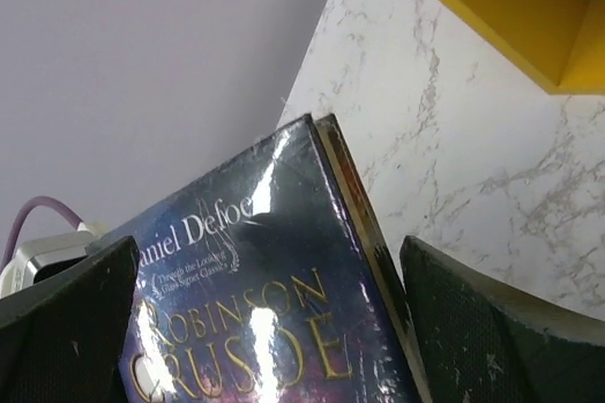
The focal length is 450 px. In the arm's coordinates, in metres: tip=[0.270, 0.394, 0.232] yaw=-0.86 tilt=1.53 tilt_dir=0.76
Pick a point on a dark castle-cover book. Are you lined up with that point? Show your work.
Dark castle-cover book: at (264, 350)
Spot straight below the gripper: (274, 246)
Error right in the picture: about -0.023 m
Error up in the picture: about -0.027 m
Picture right, in the arm's axes = (cos(yaw), sin(yaw)) = (cos(-0.86), sin(-0.86)) = (0.652, -0.758)
Picture up, in the arm's axes = (-sin(yaw), cos(yaw)) = (0.758, 0.652)
Move = error right * picture right + error up * picture up = -0.023 * (0.652, -0.758) + (-0.027) * (0.758, 0.652) = (-0.035, 0.000) m
New position = tip + move = (0.270, 0.394) + (-0.035, 0.000) = (0.235, 0.394) m
Length of the move = sqrt((-0.035)^2 + 0.000^2) = 0.035 m
Lined up (within 0.02 m)? 0.035 >= 0.02, so no
